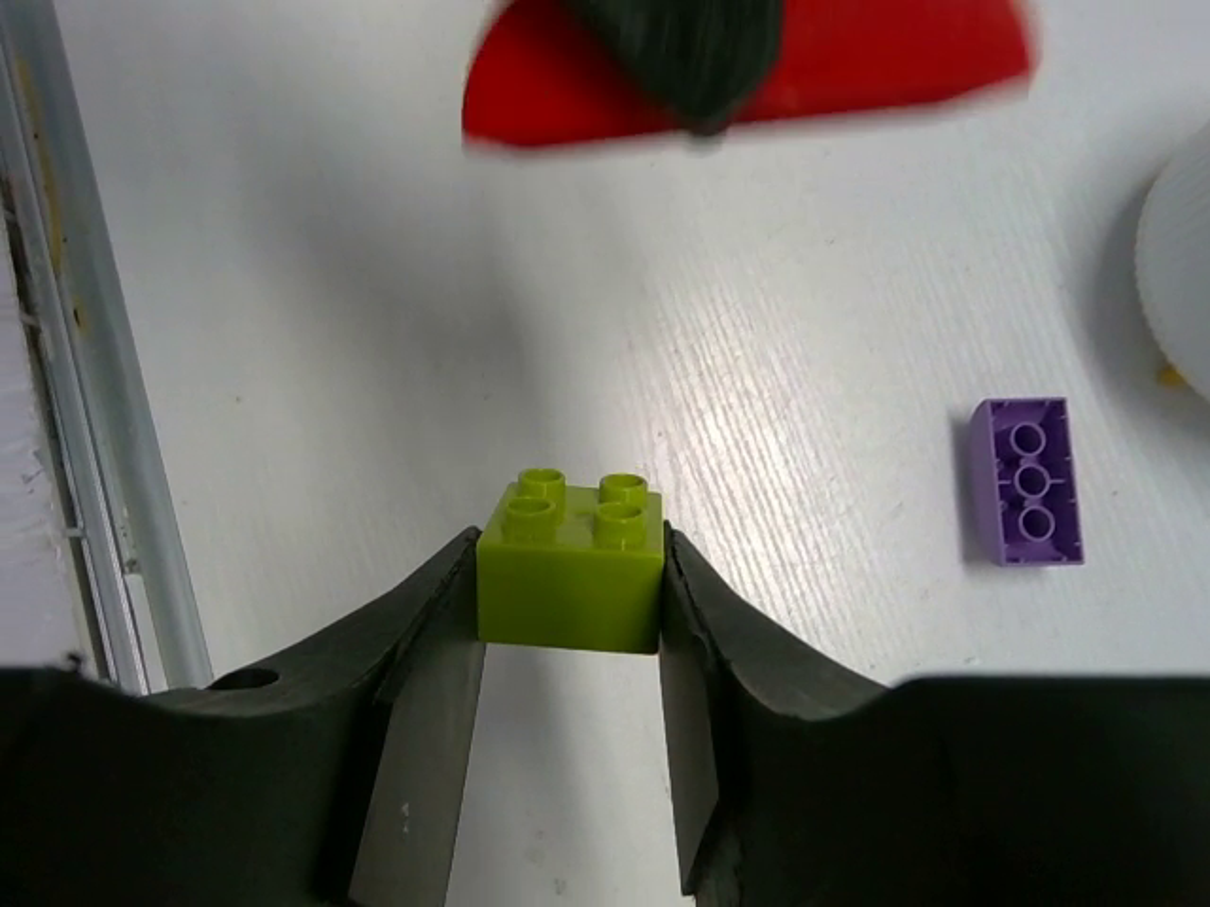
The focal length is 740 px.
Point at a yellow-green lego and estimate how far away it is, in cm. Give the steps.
Position in the image: (571, 567)
Edges: (476, 554), (663, 565)
Size in the image = √((663 - 476)² + (565 - 554)²) = 187 px
Real size ≈ 3.1 cm
Depth = focal length · real size / size in the image = 740 · 3.1 / 187 = 12.3 cm
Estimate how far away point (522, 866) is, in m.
0.278
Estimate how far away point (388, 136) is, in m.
0.320
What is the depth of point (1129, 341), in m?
0.307
